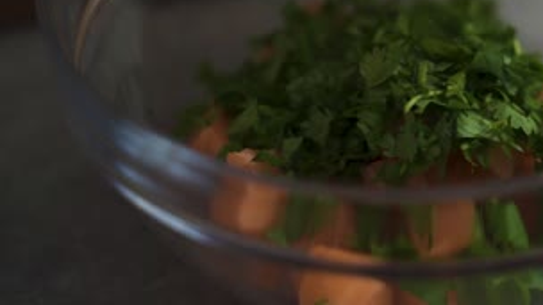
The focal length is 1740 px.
Depth estimate for the diced carrot at (x=249, y=198), please. Answer in inches. Answer in JSON.
Answer:
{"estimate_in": 17.3}
ok so pixel (x=120, y=159) and pixel (x=99, y=57), which one is further away from the camera in this shot
Answer in JSON.
Answer:
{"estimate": "pixel (x=99, y=57)"}
Work out how far pixel (x=445, y=122) is from the camera's viewpoint. Answer in inches. Answer in JSON.
Answer:
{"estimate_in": 19.3}
what depth is pixel (x=415, y=57) at
Answer in inches. Answer in JSON.
Answer:
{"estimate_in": 20.7}
In three-dimensional space, how far apart are the diced carrot at (x=249, y=198) and pixel (x=99, y=57)? Answer in inches. Answer in JSON.
Answer:
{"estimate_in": 5.4}
dist pixel (x=415, y=57) to pixel (x=120, y=159)? Answer in inches. Answer in JSON.
Answer:
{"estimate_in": 4.0}
